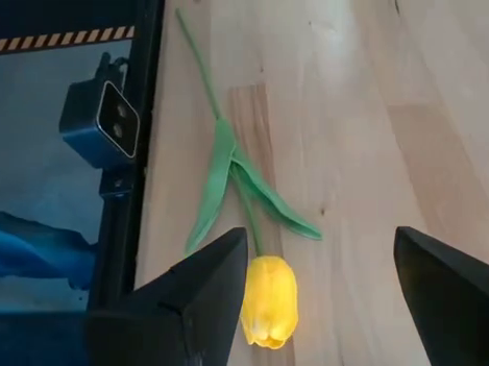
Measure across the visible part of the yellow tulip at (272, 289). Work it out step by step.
Actual size: about 4.8 cm
Edge pixels: (264, 346), (278, 257)
Size in pixels = sqrt((278 - 264)^2 + (346 - 257)^2) = 90 px
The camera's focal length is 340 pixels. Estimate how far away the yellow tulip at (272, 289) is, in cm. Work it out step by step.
Depth = focal length * actual size / size in pixels = 340 * 4.8 / 90 = 18.1 cm
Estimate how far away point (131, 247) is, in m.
0.23
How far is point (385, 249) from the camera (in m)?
0.22
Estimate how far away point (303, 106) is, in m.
0.28
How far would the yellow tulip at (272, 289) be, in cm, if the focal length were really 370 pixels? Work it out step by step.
Depth = focal length * actual size / size in pixels = 370 * 4.8 / 90 = 19.7 cm
